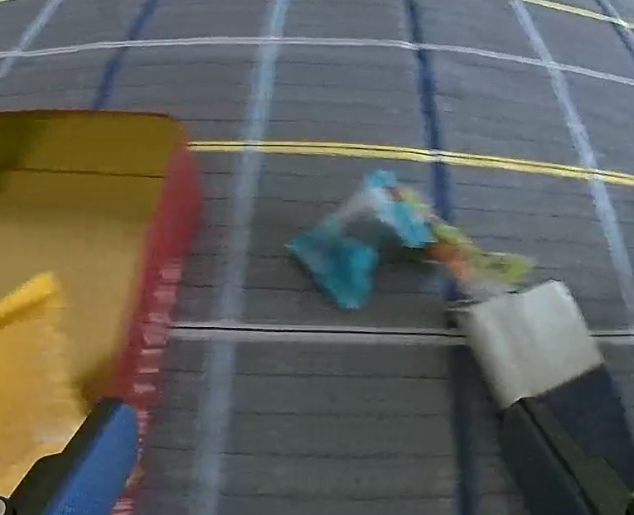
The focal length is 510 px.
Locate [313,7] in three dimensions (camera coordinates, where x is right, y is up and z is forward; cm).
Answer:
(-0.3, 19.2, 36.0)

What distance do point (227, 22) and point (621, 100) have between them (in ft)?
0.992

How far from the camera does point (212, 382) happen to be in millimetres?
206

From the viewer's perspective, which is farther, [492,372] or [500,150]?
[500,150]

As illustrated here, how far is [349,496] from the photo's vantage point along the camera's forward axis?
0.600 feet

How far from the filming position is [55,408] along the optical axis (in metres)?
0.134

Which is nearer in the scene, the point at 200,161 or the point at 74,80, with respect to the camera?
the point at 200,161

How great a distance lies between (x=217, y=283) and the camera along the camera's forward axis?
0.759ft

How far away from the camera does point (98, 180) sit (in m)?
0.259

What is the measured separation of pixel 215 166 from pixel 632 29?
0.421 meters

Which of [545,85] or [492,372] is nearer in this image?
[492,372]

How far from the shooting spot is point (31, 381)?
141 millimetres

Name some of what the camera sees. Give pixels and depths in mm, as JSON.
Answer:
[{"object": "open red tin", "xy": [157, 281], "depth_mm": 191}]

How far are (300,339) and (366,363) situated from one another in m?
0.030

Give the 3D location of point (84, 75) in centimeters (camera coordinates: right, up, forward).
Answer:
(-16.1, 12.6, 31.3)

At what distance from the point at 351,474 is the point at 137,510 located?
87mm

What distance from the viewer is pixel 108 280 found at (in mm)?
230

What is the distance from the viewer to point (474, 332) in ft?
0.684
